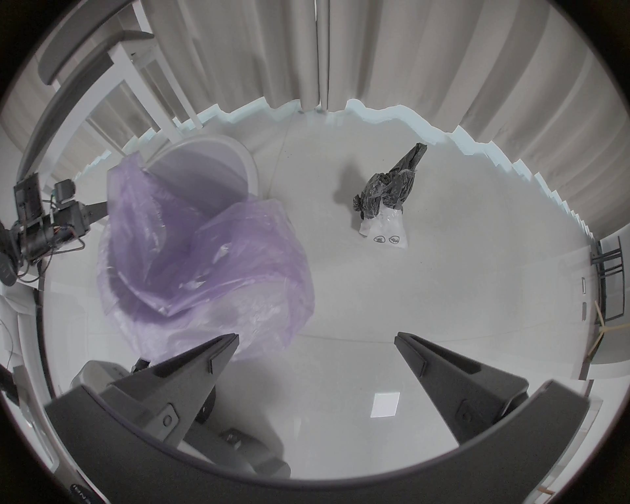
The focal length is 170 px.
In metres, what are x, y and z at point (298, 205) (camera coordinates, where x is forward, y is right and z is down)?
(0.398, -0.037, -0.112)

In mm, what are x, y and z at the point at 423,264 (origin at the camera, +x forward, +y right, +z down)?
(347, 249, 27)

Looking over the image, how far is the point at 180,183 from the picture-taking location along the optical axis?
0.677ft

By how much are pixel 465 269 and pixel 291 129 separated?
65.1 centimetres

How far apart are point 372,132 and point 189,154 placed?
53.0cm

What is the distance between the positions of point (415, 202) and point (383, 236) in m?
0.164

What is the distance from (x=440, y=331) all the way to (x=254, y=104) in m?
0.963

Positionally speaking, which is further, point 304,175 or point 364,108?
point 364,108

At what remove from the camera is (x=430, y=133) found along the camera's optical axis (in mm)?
472

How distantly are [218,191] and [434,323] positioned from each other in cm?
49.7

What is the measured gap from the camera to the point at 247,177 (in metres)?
0.138

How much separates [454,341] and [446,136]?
69.6cm

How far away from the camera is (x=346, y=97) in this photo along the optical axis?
0.420 metres

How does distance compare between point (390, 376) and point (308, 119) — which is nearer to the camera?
point (390, 376)

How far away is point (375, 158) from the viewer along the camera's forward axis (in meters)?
0.433

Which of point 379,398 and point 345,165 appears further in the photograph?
point 345,165

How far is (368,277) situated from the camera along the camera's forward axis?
1.133 ft

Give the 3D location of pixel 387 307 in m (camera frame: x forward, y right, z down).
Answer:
(0.326, 0.153, 0.115)

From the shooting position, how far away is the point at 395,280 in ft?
1.119

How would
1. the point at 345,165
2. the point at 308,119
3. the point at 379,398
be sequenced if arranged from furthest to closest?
the point at 308,119 → the point at 345,165 → the point at 379,398

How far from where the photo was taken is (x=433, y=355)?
0.058 m

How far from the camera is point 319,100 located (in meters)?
0.446

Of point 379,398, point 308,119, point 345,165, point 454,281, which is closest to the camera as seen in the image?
point 379,398
